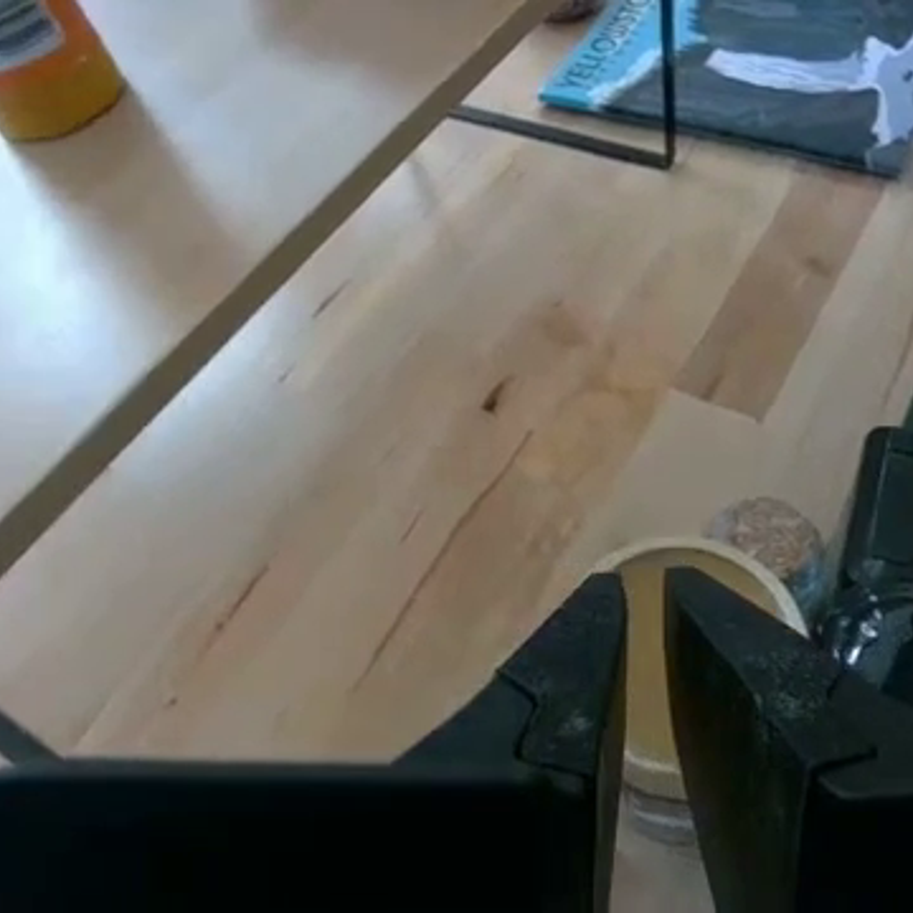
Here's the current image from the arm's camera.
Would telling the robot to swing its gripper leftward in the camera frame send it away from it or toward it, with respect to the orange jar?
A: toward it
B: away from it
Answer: A: toward it
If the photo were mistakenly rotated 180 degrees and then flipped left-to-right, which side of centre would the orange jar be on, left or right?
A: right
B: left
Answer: B: left
